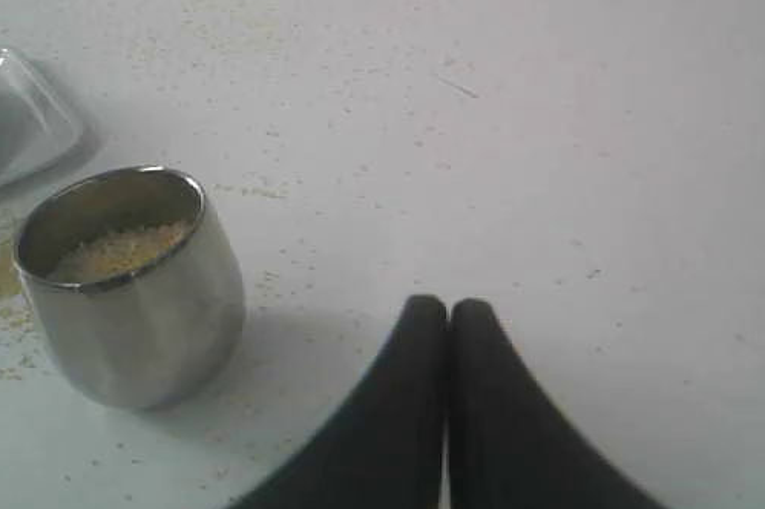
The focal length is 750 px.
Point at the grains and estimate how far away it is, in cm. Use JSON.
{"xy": [114, 249], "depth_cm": 31.1}
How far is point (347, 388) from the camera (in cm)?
30.7
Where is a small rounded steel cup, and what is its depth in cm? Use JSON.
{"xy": [132, 284], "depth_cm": 27.1}
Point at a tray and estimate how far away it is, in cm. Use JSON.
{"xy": [14, 124], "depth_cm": 49.8}
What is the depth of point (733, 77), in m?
0.48
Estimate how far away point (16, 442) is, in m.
0.30
